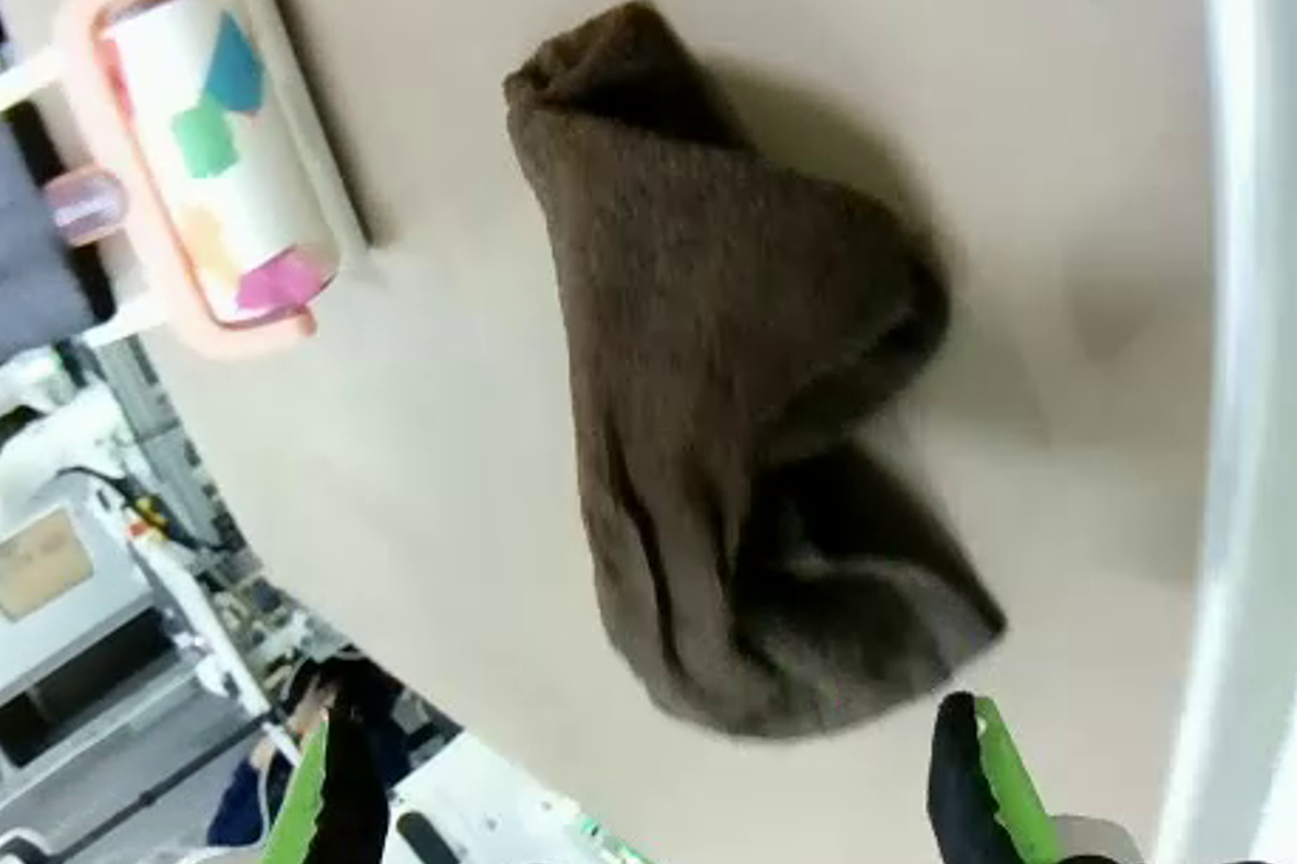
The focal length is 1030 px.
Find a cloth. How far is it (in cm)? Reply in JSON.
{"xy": [749, 304], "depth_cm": 17.4}
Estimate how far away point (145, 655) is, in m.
5.16
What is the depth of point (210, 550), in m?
2.11
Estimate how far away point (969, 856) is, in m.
0.11
